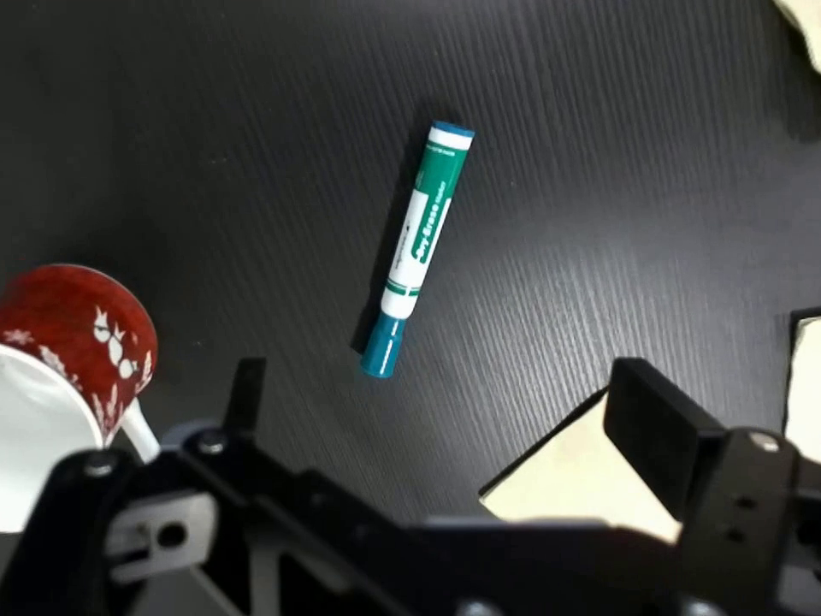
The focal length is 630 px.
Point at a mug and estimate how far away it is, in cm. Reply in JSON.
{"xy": [10, 396], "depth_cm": 32.0}
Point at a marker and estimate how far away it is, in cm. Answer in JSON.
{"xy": [447, 138], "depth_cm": 27.4}
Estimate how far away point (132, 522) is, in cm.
10.6
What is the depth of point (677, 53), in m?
0.274
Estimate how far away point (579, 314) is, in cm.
32.5
